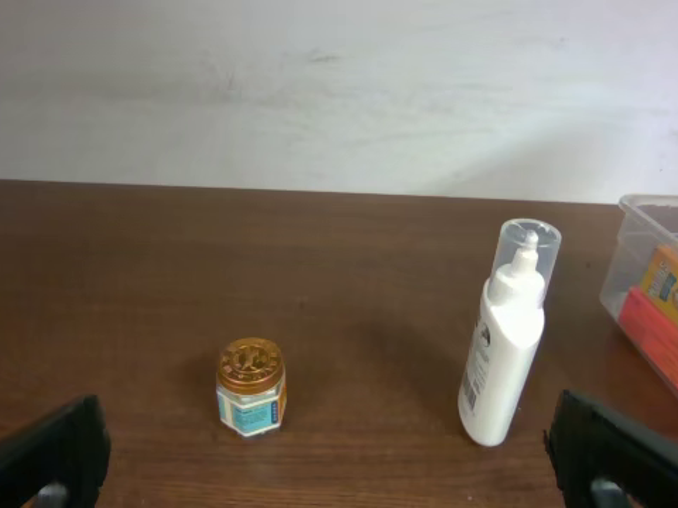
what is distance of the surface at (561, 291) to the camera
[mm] Along the camera's viewing axis, the surface at (561, 291) is 444 mm out.
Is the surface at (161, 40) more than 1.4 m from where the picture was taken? Nope.
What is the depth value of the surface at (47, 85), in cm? The distance from the camera to the surface at (47, 85) is 58.1 cm.
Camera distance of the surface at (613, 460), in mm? From the viewpoint of this photo, the surface at (613, 460) is 78 mm away.
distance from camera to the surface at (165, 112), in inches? The surface at (165, 112) is at a depth of 23.3 in.
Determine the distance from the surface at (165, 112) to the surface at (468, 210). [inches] The distance of the surface at (165, 112) from the surface at (468, 210) is about 16.3 in.
